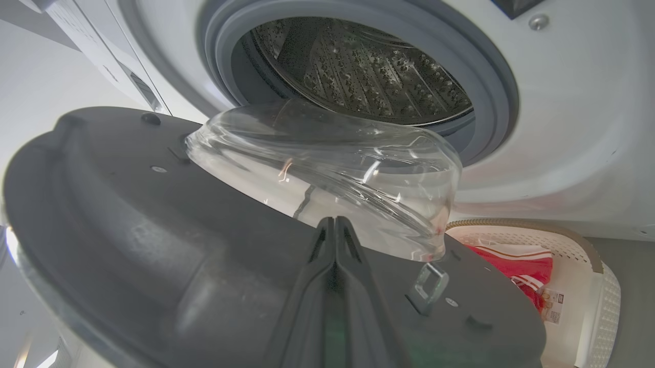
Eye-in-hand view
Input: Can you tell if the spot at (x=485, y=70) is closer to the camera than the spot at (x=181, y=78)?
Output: Yes
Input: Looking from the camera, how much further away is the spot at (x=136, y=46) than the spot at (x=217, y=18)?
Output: Depth difference is 6 centimeters.
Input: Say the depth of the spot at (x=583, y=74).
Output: About 14 centimeters.
